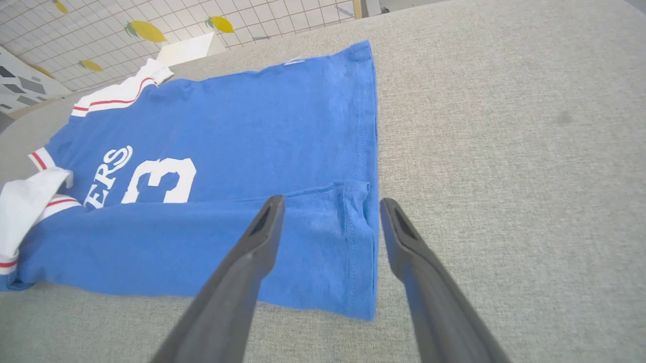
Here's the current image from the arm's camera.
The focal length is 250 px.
Q: Let me know the depth of the surface at [471, 97]. A rough figure will do.
A: 217 millimetres
Q: Please tell me the depth of the surface at [102, 137] as seen from the camera. A rough figure will do.
A: 313 millimetres
Q: What distance is the surface at [528, 313] from the camera at? A rough figure will do.
A: 147 millimetres
Q: Is the surface at [346, 262] less than 70 millimetres away from where the picture was taken?
A: No
Q: Which object has the greater depth, the surface at [144, 237] or the surface at [181, 109]?
A: The surface at [181, 109]
Q: If I'm looking through this camera, how far away is the surface at [254, 70]? A rough figure will do.
A: 312 millimetres
